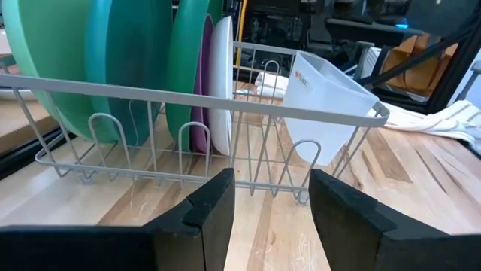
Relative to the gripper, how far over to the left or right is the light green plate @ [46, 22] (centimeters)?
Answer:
I'd say 18.4 cm to the left.
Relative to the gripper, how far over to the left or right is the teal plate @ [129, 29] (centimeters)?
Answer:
I'd say 13.9 cm to the left.
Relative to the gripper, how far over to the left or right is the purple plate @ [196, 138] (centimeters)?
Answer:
I'd say 6.8 cm to the left.
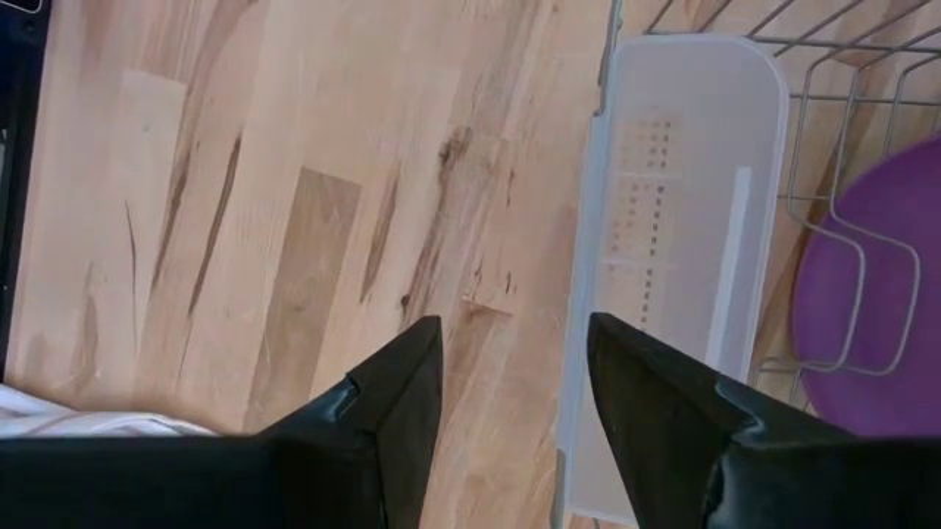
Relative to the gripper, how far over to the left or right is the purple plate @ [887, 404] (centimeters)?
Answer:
I'd say 22.9 cm to the right.
